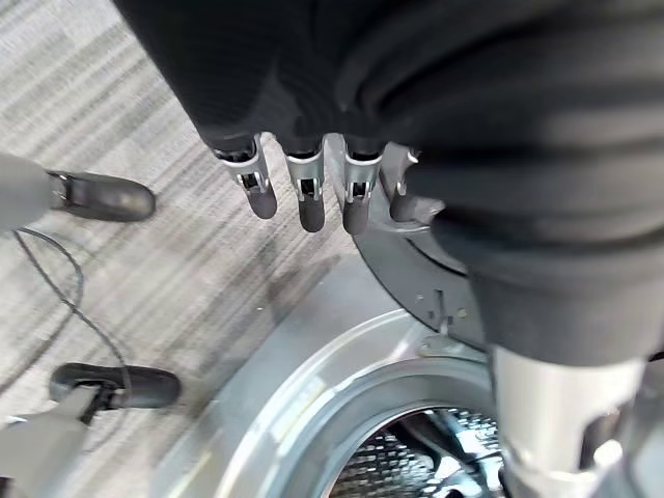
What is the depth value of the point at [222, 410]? Approx. 51.1 cm.
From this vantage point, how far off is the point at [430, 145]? Approx. 6.2 cm.
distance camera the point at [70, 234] Approx. 49.7 cm.
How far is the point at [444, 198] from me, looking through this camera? Approx. 6.4 cm.
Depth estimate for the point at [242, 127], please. Approx. 8.1 cm.
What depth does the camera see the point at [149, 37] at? Approx. 6.1 cm.
